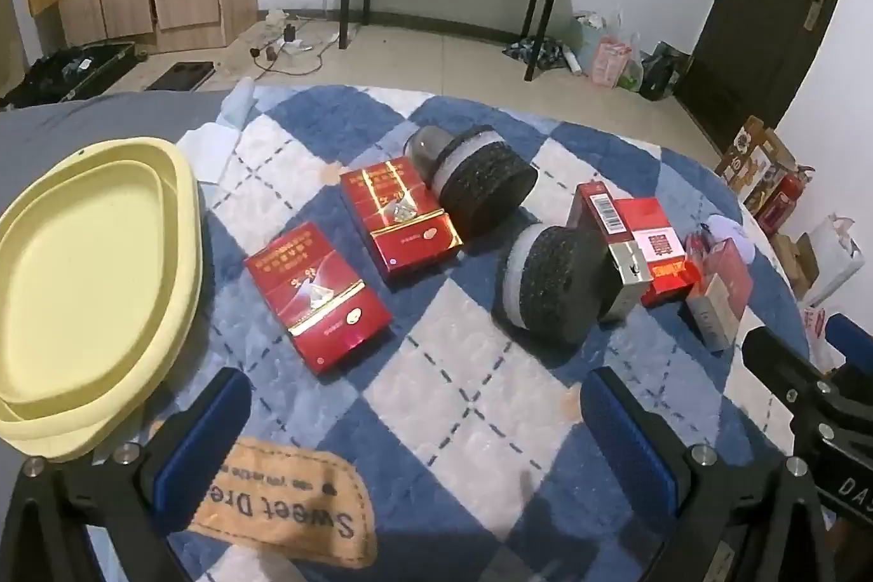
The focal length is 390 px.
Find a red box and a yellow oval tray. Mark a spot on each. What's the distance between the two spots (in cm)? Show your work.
Red box: pixel (314, 291), depth: about 23.5 cm
Yellow oval tray: pixel (84, 246), depth: about 25.8 cm
Difference in the image plane: about 23.4 cm
Depth difference = 25.8 - 23.5 = 2.3 cm
Total distance = sqrt(difference in the image plane^2 + depth difference^2) = sqrt(23.4^2 + 2.3^2) = 23.5 cm
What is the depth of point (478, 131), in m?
0.258
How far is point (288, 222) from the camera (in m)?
0.288
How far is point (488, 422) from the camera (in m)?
0.223
